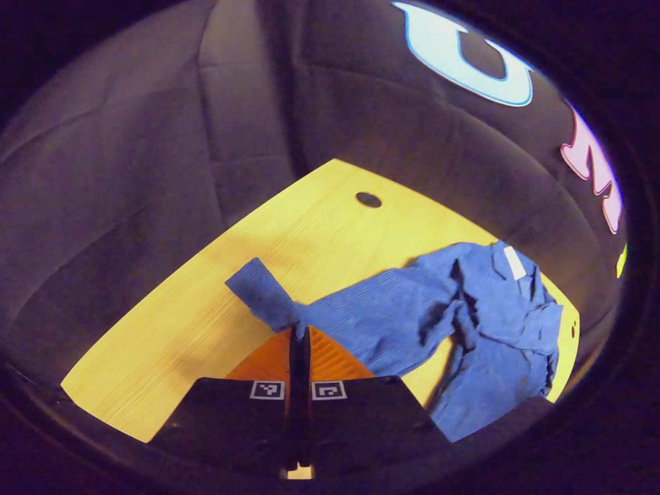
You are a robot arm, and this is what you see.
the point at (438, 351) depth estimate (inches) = 8
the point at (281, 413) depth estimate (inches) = 2
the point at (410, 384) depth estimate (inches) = 7
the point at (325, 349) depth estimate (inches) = 4
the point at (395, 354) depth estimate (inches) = 7
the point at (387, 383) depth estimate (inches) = 3
